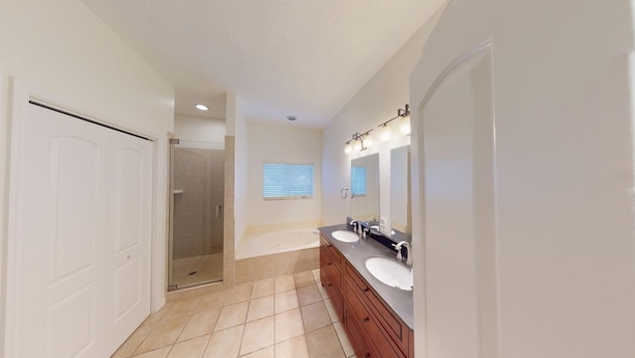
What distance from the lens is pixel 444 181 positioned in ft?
1.41

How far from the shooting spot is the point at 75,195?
121 centimetres

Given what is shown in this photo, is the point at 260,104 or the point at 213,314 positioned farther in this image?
the point at 260,104

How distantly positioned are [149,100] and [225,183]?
108 cm

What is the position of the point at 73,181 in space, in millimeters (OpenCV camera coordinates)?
(-1566, 11, 1195)

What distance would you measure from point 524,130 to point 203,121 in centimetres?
362

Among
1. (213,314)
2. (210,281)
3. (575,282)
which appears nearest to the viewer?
(575,282)

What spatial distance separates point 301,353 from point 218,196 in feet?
7.09

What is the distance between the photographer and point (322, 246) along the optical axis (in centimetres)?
224

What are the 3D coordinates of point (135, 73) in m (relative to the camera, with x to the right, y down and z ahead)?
(-1.59, -0.92, 1.61)

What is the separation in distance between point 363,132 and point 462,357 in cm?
201

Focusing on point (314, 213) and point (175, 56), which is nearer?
point (175, 56)

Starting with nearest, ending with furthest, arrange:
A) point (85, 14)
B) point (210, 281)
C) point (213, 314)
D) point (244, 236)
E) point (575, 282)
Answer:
point (575, 282) → point (85, 14) → point (213, 314) → point (210, 281) → point (244, 236)

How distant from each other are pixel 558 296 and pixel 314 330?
1966mm

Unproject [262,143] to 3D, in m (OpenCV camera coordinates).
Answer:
(-1.03, -0.66, 3.45)

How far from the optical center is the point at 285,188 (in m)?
3.59

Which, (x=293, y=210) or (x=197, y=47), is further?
(x=293, y=210)

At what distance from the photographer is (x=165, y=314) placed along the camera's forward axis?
1.94 m

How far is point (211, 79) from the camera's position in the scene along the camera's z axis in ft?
6.58

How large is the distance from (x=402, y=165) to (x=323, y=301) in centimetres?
170

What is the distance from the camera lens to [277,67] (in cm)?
181

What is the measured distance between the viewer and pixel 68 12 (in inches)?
44.7

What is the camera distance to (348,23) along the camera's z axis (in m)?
1.31
